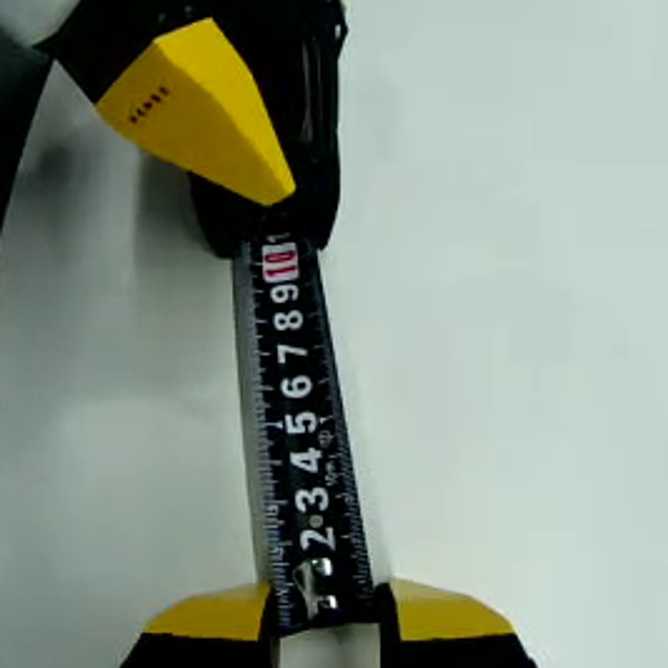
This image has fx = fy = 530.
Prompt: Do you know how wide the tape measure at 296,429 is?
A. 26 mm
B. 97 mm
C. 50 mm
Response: A

